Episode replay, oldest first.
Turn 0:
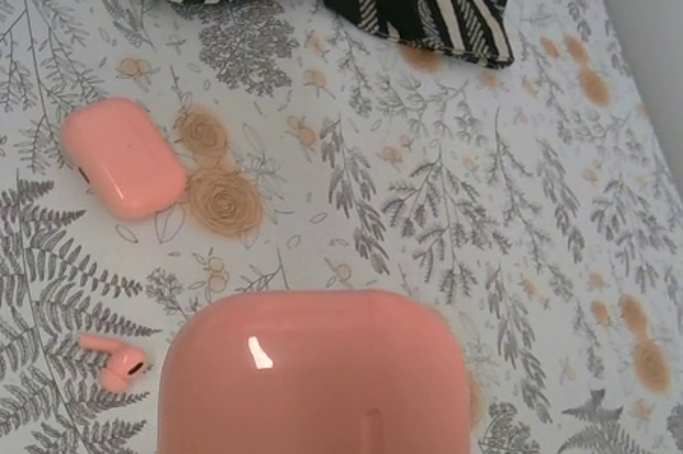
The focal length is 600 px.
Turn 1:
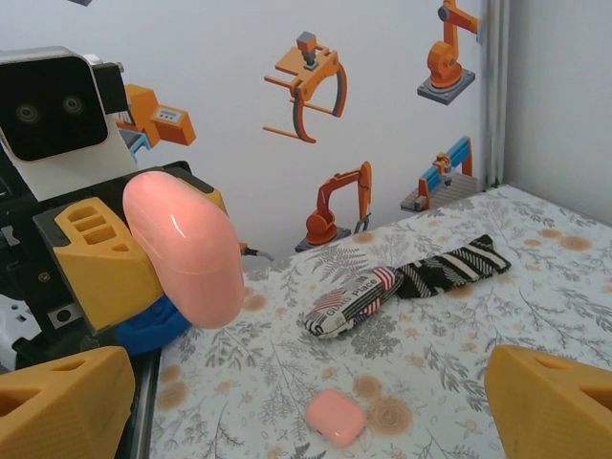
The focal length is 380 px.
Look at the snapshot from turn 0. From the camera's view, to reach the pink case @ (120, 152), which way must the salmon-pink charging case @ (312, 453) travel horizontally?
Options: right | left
left
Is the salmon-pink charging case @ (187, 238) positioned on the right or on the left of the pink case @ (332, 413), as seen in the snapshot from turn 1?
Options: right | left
left
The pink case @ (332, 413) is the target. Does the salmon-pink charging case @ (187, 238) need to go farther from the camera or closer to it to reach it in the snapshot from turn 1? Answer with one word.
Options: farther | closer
farther
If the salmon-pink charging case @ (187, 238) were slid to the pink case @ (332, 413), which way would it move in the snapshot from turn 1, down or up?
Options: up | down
down
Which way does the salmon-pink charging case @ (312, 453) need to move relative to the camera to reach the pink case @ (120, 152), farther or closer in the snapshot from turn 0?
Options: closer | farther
farther
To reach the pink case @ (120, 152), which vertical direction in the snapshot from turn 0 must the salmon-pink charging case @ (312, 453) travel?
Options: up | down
up
